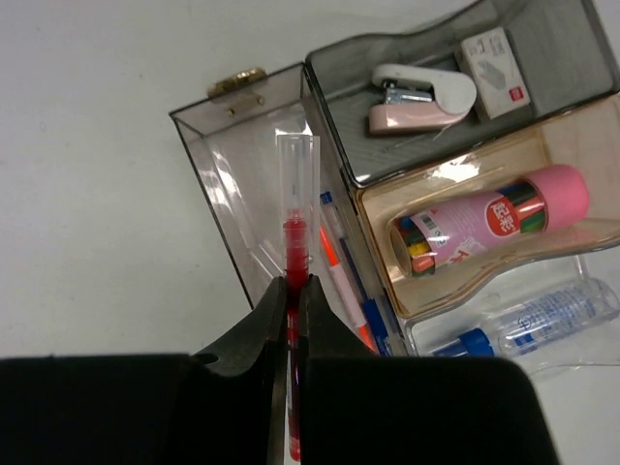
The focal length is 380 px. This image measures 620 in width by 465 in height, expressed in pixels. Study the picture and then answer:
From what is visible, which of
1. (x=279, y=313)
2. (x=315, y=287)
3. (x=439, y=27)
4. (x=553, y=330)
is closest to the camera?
(x=279, y=313)

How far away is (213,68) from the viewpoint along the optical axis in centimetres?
26.4

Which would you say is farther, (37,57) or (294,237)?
(37,57)

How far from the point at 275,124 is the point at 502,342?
21.5 cm

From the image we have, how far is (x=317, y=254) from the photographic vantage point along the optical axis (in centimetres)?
26.8

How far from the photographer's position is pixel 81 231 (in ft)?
0.885

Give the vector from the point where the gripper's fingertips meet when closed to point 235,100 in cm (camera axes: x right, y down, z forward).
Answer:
(-3.9, -9.8, 7.5)

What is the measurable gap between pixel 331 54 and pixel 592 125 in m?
0.182

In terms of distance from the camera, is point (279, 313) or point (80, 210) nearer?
point (279, 313)

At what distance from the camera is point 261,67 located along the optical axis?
266 millimetres

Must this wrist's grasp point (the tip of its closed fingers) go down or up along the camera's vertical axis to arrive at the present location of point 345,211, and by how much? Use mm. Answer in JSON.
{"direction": "up", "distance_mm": 36}

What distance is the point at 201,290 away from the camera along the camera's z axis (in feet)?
0.906

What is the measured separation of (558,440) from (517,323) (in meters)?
0.119

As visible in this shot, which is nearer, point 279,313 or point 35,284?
point 279,313

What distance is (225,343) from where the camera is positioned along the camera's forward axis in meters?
0.083

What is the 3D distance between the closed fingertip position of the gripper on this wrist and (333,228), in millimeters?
122

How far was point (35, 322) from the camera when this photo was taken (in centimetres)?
27.5

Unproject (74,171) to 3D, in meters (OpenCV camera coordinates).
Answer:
(-0.167, -0.045, 0.266)

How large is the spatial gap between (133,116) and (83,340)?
0.165 metres

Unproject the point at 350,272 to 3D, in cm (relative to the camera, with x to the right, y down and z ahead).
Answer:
(2.7, 2.6, 27.0)

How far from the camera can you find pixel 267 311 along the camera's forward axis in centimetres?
10.4

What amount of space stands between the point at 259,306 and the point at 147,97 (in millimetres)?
218

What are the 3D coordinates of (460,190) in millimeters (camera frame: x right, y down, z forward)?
(106, -32, 273)

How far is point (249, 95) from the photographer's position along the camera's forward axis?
0.225 m

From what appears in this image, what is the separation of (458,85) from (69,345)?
1.056 feet

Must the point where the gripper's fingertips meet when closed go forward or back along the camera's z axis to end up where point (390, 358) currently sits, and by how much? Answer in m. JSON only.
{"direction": "back", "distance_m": 0.116}

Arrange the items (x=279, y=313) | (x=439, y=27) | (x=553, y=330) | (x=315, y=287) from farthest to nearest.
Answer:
(x=553, y=330), (x=439, y=27), (x=315, y=287), (x=279, y=313)
